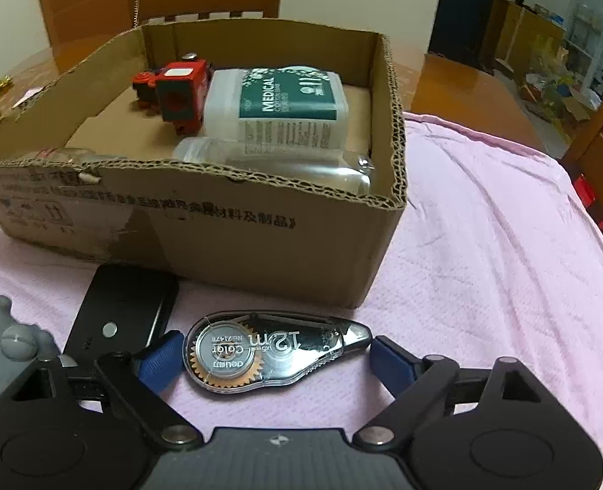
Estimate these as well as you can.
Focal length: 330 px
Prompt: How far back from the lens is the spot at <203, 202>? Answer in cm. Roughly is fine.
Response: 12 cm

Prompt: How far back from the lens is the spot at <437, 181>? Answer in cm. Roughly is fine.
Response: 24 cm

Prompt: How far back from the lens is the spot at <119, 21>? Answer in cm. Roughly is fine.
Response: 147 cm

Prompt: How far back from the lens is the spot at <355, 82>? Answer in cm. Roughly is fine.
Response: 30 cm

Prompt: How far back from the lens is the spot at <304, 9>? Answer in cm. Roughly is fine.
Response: 160 cm

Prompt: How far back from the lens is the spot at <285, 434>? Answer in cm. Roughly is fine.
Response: 6 cm

